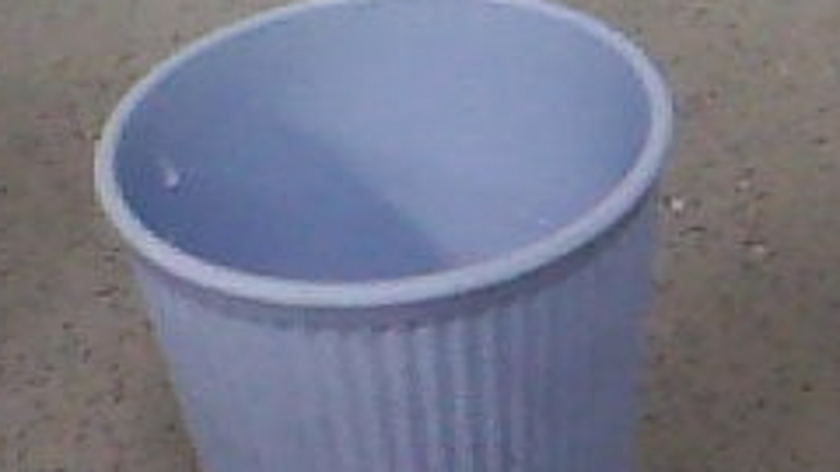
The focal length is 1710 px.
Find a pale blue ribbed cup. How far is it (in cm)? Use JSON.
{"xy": [379, 197], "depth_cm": 29.2}
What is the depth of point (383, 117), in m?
0.287
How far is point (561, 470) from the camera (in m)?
0.241
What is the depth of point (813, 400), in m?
0.347
